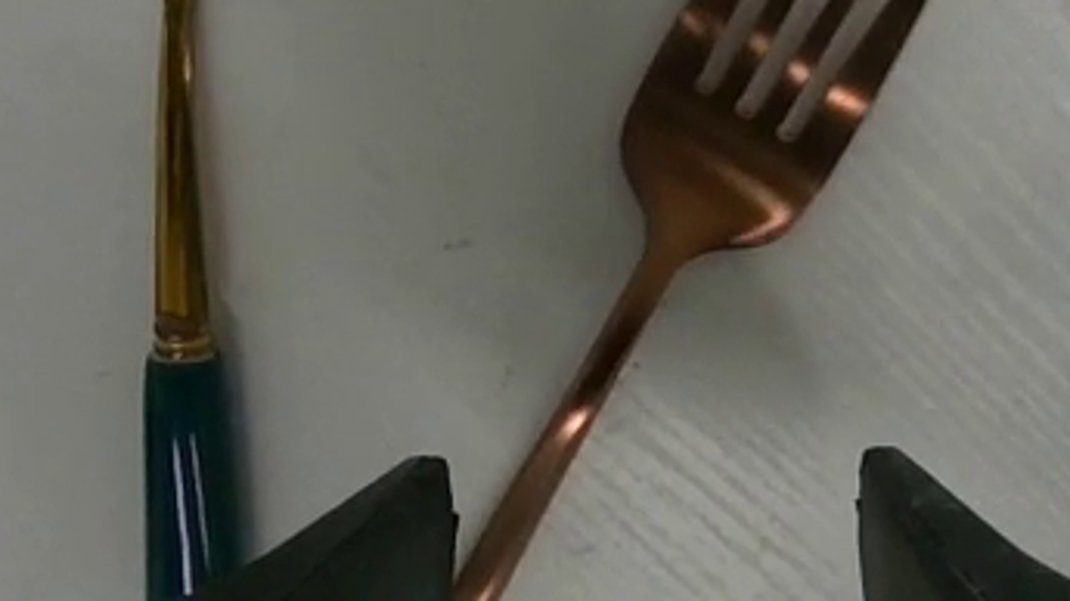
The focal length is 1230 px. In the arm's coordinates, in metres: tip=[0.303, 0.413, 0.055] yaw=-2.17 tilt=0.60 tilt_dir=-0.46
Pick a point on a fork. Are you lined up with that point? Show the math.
Fork: at (730, 153)
Going straight down, the gripper lands at: (676, 411)
Offset right in the picture ≈ 0.008 m
Offset up in the picture ≈ 0.037 m
Picture right, in the arm's axes = (cos(yaw), sin(yaw)) = (cos(-2.17), sin(-2.17)) = (-0.564, -0.826)
Picture up, in the arm's axes = (-sin(yaw), cos(yaw)) = (0.826, -0.564)
Move = offset right × picture right + offset up × picture up = 0.008 × (-0.564, -0.826) + 0.037 × (0.826, -0.564) = (0.026, -0.027) m
Goal = tip + move = (0.303, 0.413) + (0.026, -0.027) = (0.329, 0.386) m
Distance to move = √(0.026² + (-0.027)²) = 0.037 m
Lined up (within 0.02 m)? 0.037 ≥ 0.02, so no
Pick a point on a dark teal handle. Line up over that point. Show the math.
Dark teal handle: at (190, 447)
Going straight down, the gripper lands at: (676, 411)
Offset right in the picture ≈ -0.068 m
Offset up in the picture ≈ -0.004 m
Picture right, in the arm's axes = (cos(yaw), sin(yaw)) = (cos(-2.17), sin(-2.17)) = (-0.564, -0.826)
Picture up, in the arm's axes = (-sin(yaw), cos(yaw)) = (0.826, -0.564)
Move = offset right × picture right + offset up × picture up = -0.068 × (-0.564, -0.826) + (-0.004) × (0.826, -0.564) = (0.035, 0.058) m
Goal = tip + move = (0.303, 0.413) + (0.035, 0.058) = (0.338, 0.471) m
Distance to move = √(0.035² + 0.058²) = 0.068 m
Already lined up (within 0.02 m)? 0.068 ≥ 0.02, so no
